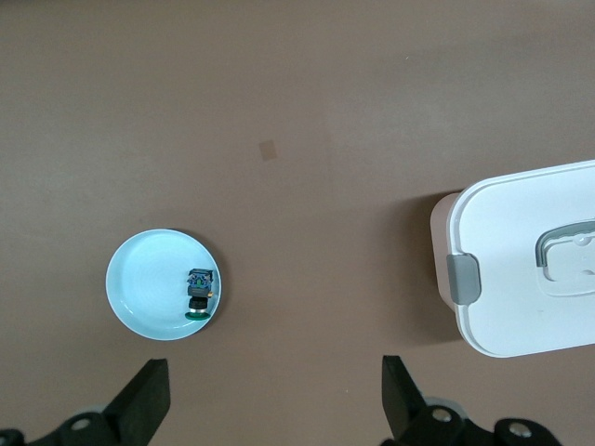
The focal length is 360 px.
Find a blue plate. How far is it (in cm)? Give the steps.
Pixel: (150, 268)
Edge pixels: (163, 229), (163, 339)
Size in the image = 339 - 229 = 110 px
Real size ≈ 18.3 cm
Depth = focal length * real size / size in the image = 360 * 18.3 / 110 = 59.9 cm
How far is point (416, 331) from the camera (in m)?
0.62
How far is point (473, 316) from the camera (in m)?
0.46
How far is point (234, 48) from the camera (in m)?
0.56
